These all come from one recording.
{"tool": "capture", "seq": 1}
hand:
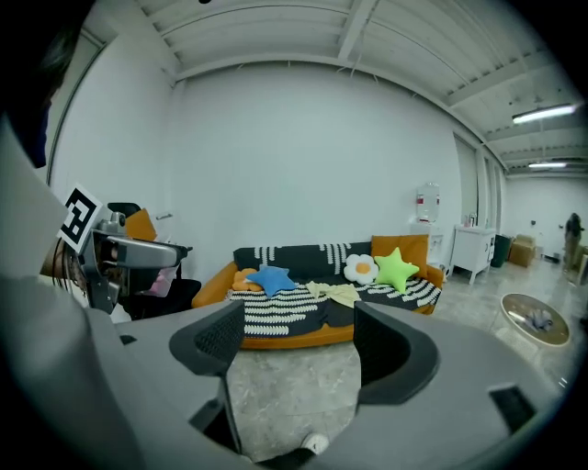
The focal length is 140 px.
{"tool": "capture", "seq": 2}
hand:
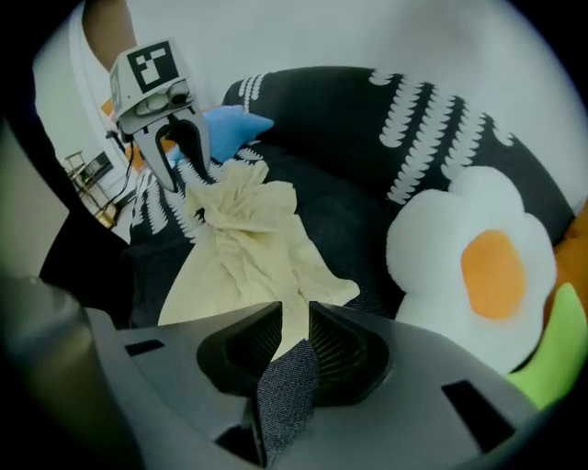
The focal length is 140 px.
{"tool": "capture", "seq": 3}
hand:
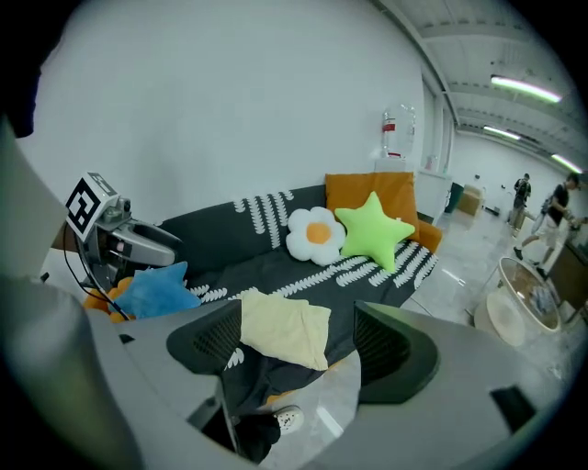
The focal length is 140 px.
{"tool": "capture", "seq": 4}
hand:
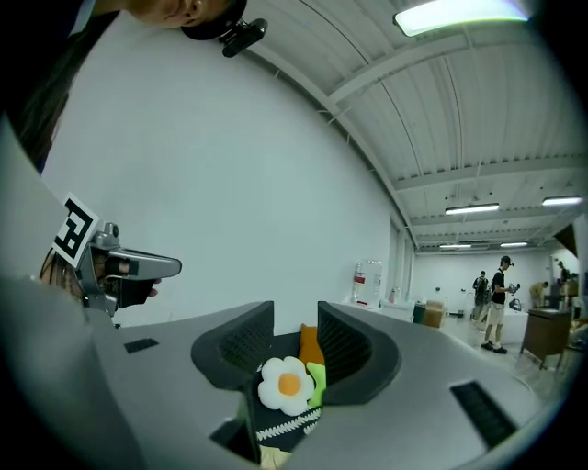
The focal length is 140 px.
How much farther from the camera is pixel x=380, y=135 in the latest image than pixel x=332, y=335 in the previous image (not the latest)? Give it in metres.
1.07 m
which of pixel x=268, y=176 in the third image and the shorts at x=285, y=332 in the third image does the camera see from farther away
pixel x=268, y=176 in the third image
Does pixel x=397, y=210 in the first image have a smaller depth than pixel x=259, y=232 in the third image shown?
no
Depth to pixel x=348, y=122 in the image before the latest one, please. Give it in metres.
about 0.74 m
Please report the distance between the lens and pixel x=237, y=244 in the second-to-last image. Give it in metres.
about 0.63 m
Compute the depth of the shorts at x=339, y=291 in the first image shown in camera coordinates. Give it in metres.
about 0.93 m
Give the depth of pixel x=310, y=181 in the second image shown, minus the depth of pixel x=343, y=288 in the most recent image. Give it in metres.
-0.89 m
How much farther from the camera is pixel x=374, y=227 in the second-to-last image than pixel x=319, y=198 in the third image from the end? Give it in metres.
0.27 m
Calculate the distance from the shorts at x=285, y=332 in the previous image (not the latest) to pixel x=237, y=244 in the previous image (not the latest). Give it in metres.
about 0.44 m
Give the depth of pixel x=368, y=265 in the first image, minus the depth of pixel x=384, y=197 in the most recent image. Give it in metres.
-1.09 m
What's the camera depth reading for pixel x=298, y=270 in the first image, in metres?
about 1.20 m
